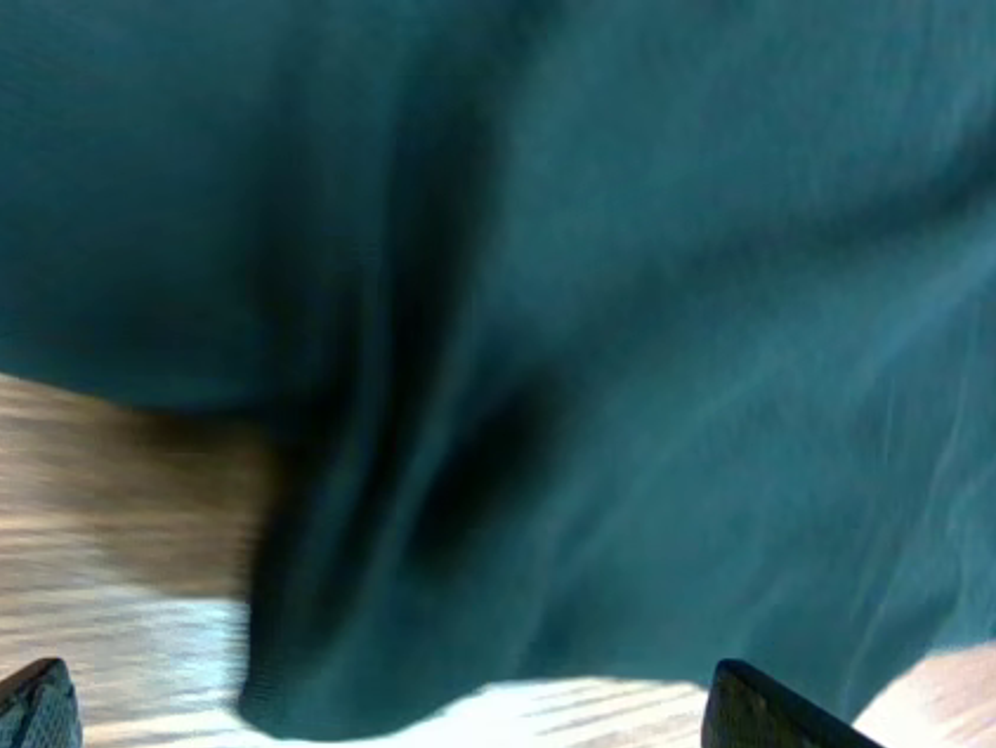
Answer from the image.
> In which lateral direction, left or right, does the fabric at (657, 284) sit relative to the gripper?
right
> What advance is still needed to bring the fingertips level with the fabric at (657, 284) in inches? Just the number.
3.7
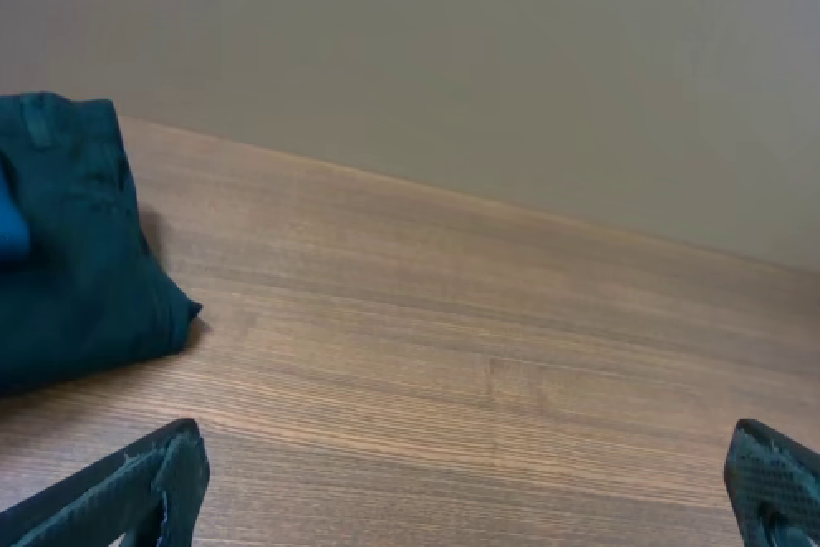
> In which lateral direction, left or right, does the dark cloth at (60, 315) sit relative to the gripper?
left
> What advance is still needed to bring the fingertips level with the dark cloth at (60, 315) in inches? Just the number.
5.8
